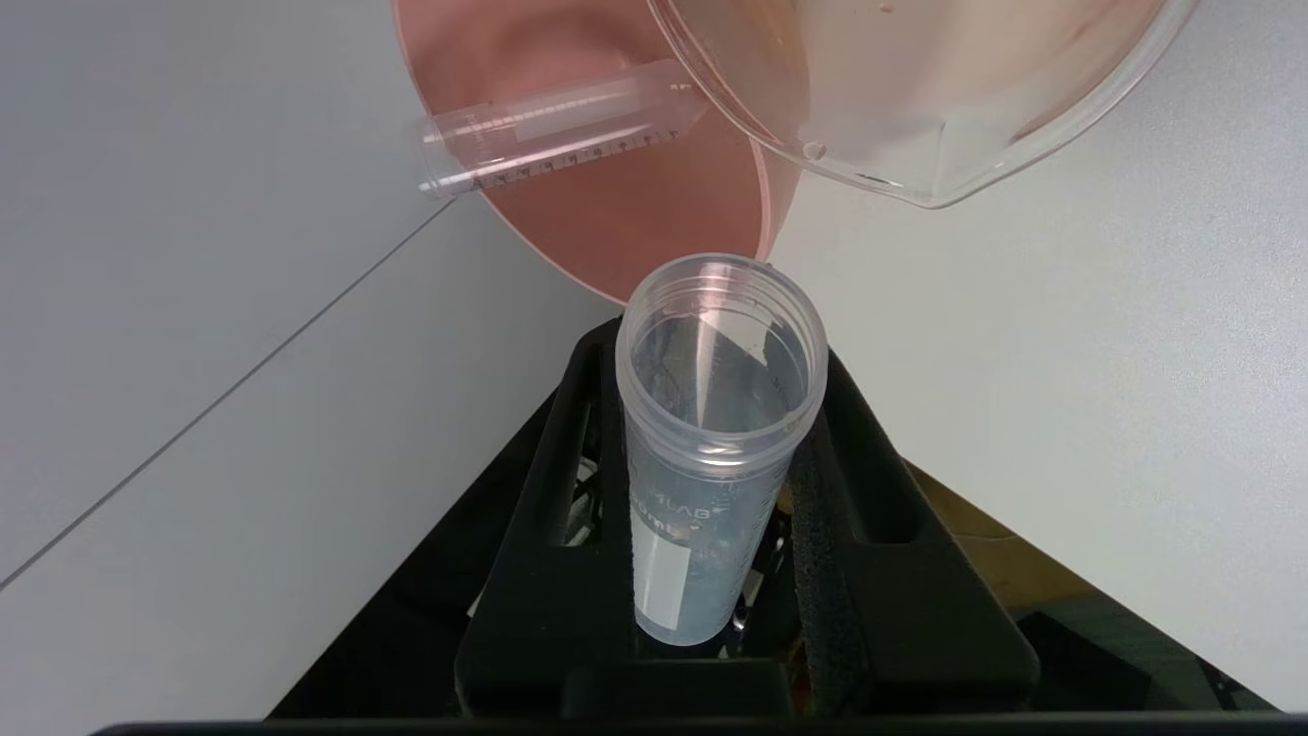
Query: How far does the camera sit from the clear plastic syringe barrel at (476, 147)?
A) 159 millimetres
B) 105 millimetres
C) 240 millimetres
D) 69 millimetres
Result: C)
